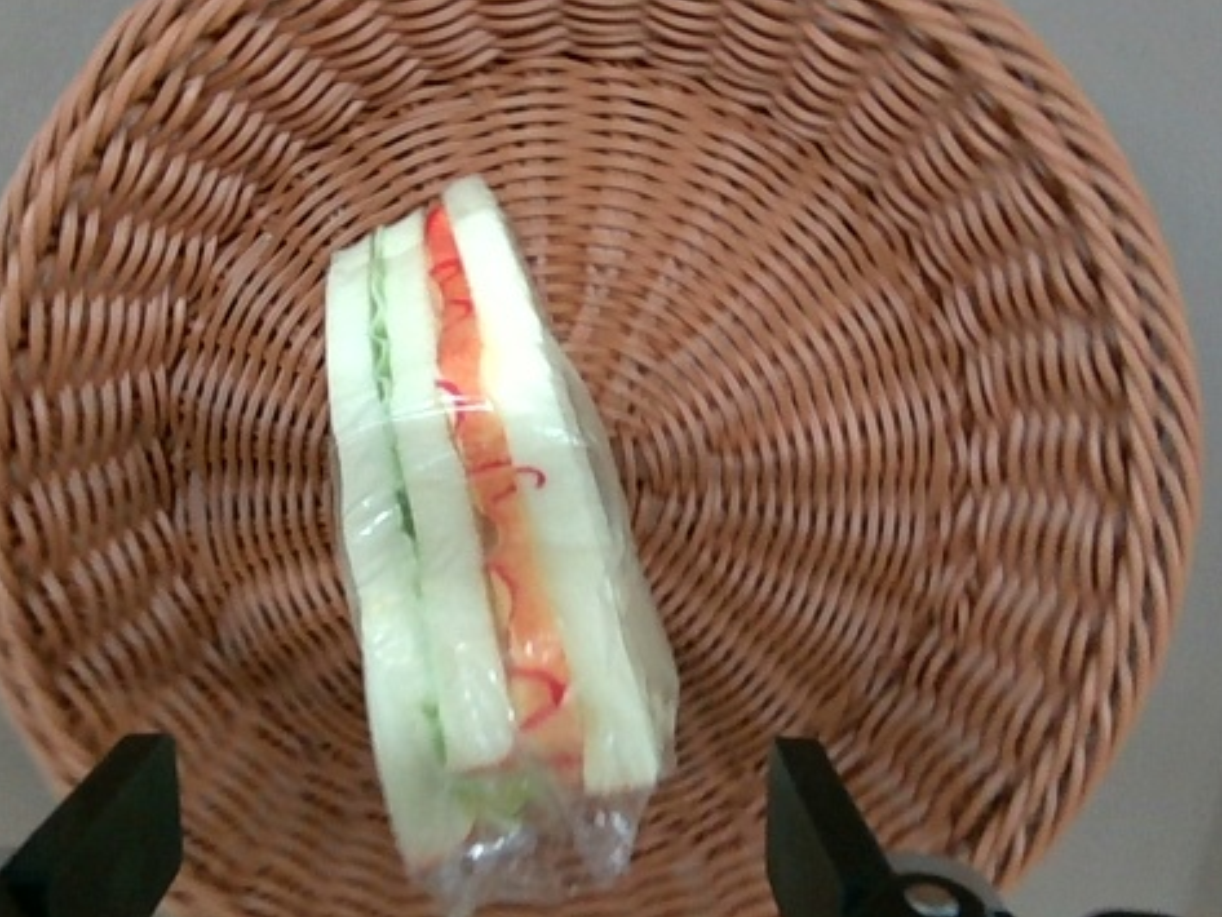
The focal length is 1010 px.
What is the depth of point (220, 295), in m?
0.269
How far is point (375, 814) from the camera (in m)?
0.290
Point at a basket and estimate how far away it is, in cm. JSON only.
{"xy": [884, 319], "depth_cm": 26.6}
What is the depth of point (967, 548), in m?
0.274
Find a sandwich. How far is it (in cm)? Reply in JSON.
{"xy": [484, 525], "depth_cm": 19.1}
